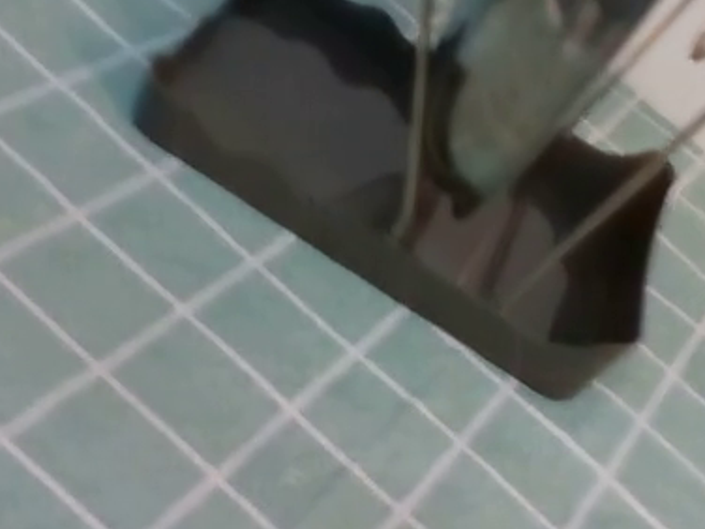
**For this image, is the point at (102,366) less than 21 centimetres away from the camera?**
No.

**Guess how far the point at (469,57) is from the lens. (in centimeters) No need to be exact. Just the number.**
35

**How distant is the point at (122,169) from the rack @ (325,126), in centimeters? No need to be exact. Just the number.**
10

**Check whether the distance from the camera to the rack @ (325,126) exceeds 30 centimetres.**
Yes.

